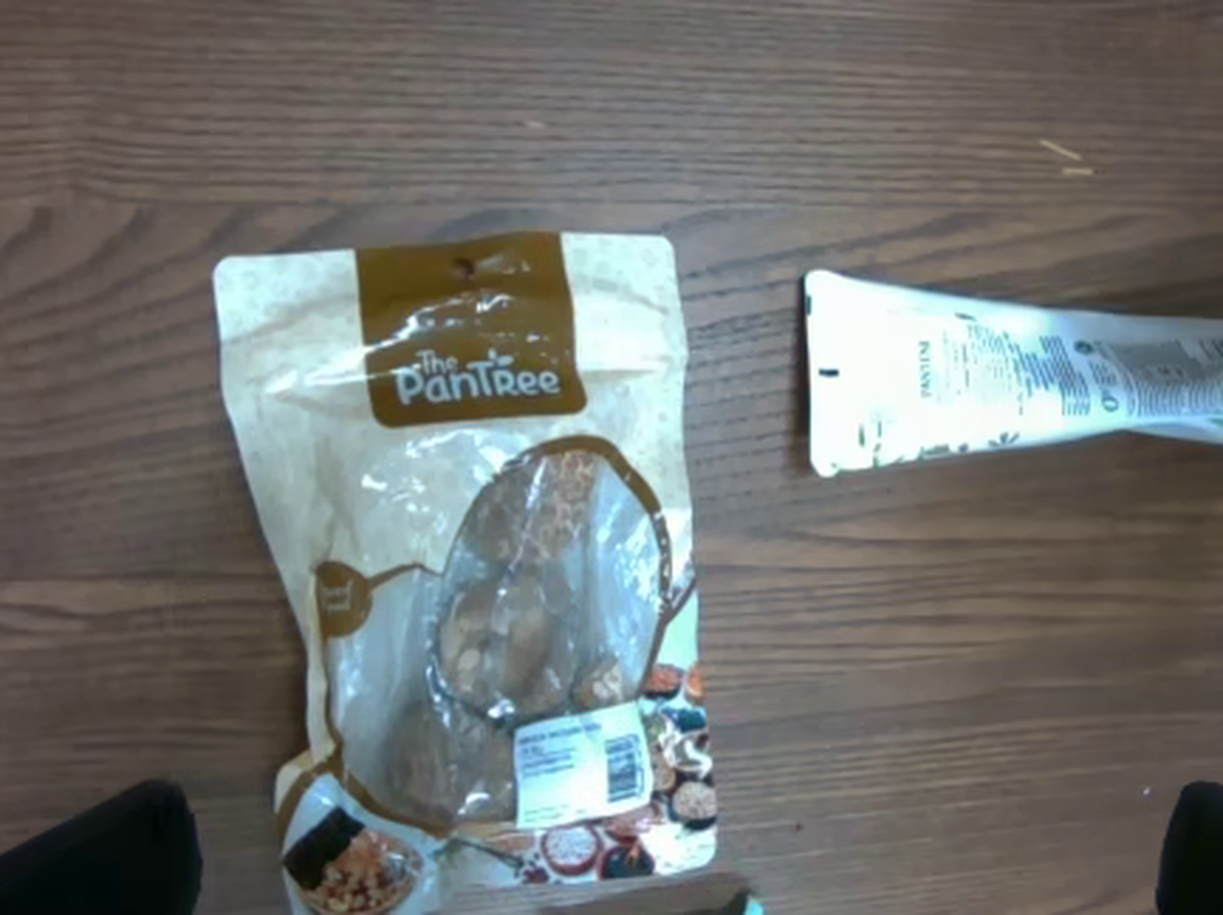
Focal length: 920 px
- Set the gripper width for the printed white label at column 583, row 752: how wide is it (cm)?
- Approximately 5 centimeters
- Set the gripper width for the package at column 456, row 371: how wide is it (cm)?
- Approximately 13 centimeters
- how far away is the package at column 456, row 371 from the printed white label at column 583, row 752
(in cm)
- Approximately 14 centimeters
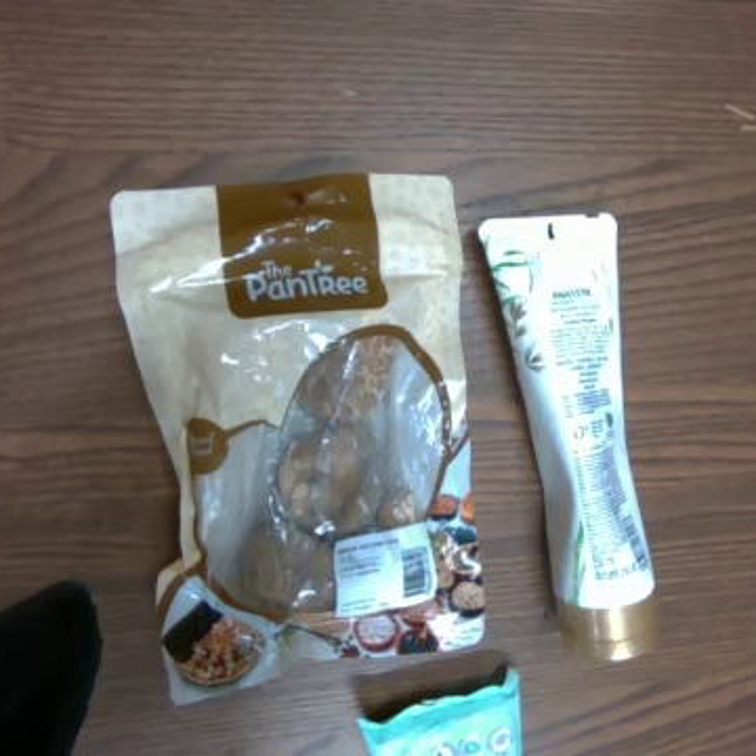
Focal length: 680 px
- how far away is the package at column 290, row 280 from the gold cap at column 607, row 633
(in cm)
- Approximately 21 centimeters
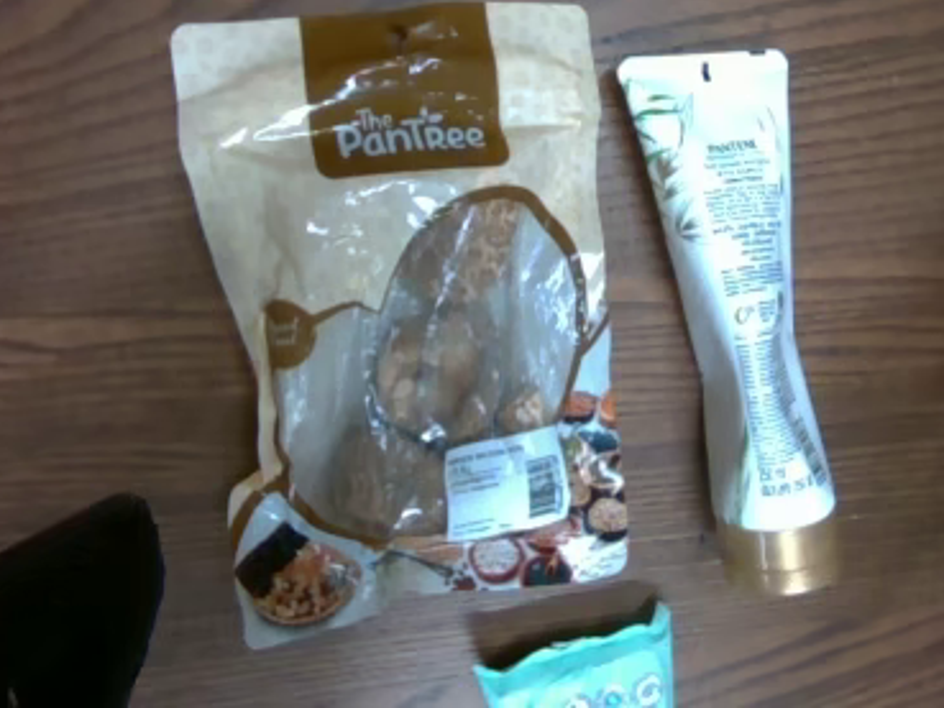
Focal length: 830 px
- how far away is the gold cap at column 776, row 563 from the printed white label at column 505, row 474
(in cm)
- Approximately 11 centimeters
